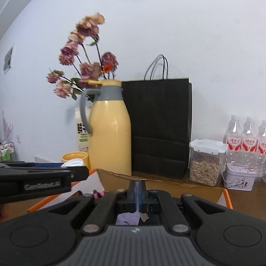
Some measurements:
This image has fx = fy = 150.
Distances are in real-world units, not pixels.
Point (96, 145) is how far from point (65, 51)? Reply in plain English.
My estimate is 34.3 cm.
Work out how far point (180, 117) is from the camera's viewpoint. Reply in plain English.
Looks like 45.2 cm.
Tell me how far into the scene point (235, 122) sits, measured from the camera. Reply in plain English.
Depth: 44.5 cm.
Point (203, 179) — depth? Reply in plain English.
Roughly 42.3 cm from the viewpoint.
Point (187, 212) and point (96, 145): which is further from the camera? Reply in plain English.
Point (96, 145) lies farther out.
Where along the depth axis is point (246, 142), counting from the camera? Reply in plain English.
Somewhere near 41.5 cm.
Depth estimate for point (65, 51), please. Reply in plain English.
43.4 cm from the camera.
